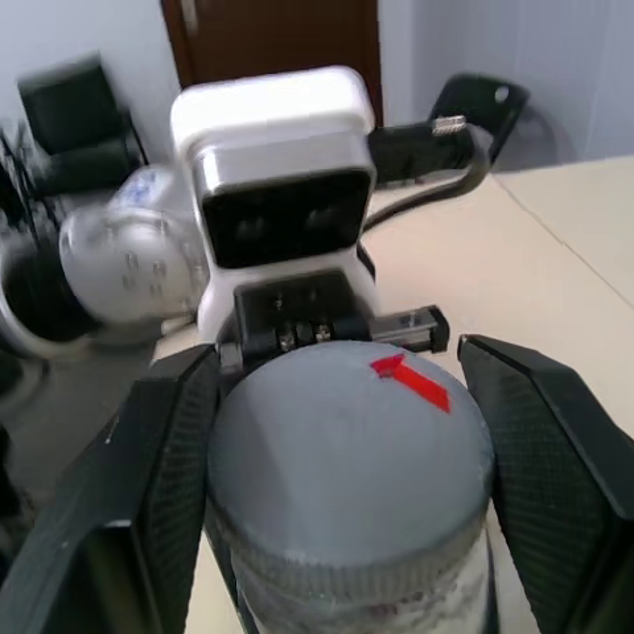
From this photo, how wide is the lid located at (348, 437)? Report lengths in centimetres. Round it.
4
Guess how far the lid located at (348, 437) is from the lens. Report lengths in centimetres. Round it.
8
